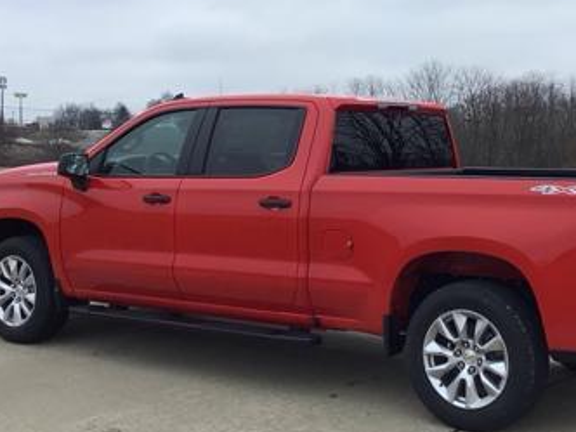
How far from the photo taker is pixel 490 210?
501 cm

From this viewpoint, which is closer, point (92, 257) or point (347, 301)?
point (347, 301)

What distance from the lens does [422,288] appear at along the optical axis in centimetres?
561

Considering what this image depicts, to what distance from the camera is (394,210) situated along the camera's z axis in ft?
17.7

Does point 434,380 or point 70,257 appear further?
point 70,257

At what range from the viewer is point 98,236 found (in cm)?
689

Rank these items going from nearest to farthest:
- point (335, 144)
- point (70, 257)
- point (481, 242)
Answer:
point (481, 242) → point (335, 144) → point (70, 257)

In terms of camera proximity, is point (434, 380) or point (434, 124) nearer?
point (434, 380)

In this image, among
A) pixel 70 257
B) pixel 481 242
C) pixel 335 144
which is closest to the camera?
pixel 481 242

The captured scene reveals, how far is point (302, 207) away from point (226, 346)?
197cm

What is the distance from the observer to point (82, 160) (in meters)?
6.97

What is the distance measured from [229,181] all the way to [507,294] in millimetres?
2029

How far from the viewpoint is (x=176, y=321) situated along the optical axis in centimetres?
656

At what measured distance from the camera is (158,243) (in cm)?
652

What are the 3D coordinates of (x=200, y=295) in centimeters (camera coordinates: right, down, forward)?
(-57, 52, 635)

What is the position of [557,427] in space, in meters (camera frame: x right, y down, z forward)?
(1.50, 1.18, 5.24)

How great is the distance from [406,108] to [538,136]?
3855 cm

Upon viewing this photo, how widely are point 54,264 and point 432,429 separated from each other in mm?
3274

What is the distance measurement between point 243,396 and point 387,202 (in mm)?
1556

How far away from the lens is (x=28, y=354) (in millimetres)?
7192

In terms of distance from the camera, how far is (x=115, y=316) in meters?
6.78

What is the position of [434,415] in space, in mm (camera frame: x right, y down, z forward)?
(828, 1120, 5366)

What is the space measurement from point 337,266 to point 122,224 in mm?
1805
